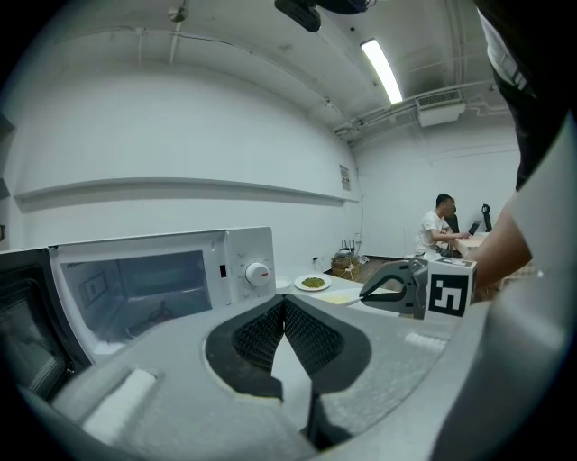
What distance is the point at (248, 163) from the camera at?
Approximately 1.39m.
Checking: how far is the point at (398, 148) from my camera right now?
About 2.30m.
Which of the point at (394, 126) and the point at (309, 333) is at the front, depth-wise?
The point at (309, 333) is the nearer one.
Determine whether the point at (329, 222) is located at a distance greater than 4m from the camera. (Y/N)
N.
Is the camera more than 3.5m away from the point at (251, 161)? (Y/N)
N.
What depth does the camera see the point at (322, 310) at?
Roughly 0.08m from the viewpoint.
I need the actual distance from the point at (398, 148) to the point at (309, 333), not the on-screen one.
I'd say 3.89m.
